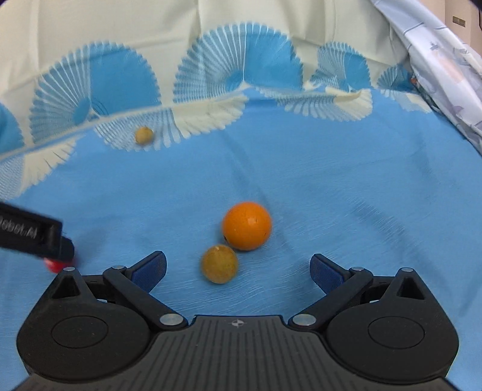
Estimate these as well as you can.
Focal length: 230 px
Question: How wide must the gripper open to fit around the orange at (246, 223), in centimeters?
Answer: 3.6 centimeters

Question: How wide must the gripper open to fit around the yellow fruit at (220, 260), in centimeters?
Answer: 2.4 centimeters

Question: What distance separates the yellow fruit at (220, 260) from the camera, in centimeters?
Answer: 14.0 centimeters

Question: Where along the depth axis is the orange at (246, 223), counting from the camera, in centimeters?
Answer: 15.3 centimeters

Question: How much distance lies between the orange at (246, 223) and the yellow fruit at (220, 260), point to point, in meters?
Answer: 0.031 meters

